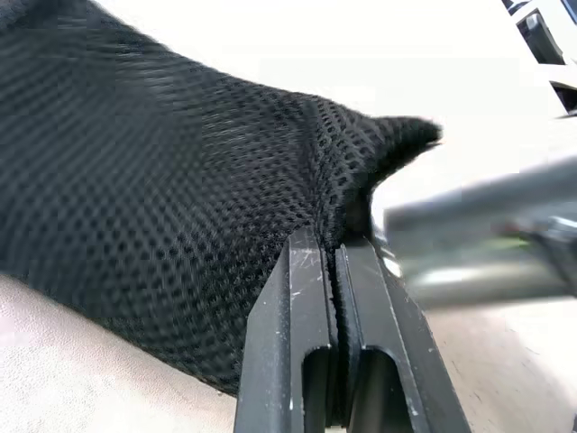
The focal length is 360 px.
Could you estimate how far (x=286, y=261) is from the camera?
69mm

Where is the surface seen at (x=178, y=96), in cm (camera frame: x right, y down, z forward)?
(-3.7, -4.1, 12.0)

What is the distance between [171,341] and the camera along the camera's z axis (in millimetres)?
90

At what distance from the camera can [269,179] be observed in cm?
11.0

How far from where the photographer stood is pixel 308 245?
0.074m

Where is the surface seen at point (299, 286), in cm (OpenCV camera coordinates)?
(0.2, 1.2, 6.3)

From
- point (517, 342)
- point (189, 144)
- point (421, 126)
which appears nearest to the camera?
point (421, 126)

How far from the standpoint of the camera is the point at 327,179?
0.086m

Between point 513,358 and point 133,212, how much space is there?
244 millimetres

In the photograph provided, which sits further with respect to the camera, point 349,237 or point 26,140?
point 26,140

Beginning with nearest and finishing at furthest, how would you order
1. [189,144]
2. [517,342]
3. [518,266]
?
[518,266] → [189,144] → [517,342]

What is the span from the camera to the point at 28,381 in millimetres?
96

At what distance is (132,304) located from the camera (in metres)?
0.092

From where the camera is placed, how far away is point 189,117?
118 mm

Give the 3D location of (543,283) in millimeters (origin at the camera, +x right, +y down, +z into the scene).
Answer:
(49, 13, 68)

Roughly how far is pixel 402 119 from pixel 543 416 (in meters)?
0.236

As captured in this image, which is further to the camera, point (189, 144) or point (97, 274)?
point (189, 144)

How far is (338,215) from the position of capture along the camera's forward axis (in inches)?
3.08

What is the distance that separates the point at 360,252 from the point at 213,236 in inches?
1.72

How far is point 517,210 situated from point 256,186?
0.068m

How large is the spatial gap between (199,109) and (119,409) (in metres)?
0.097

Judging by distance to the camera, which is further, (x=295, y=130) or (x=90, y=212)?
(x=295, y=130)

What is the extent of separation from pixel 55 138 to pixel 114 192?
0.079 ft
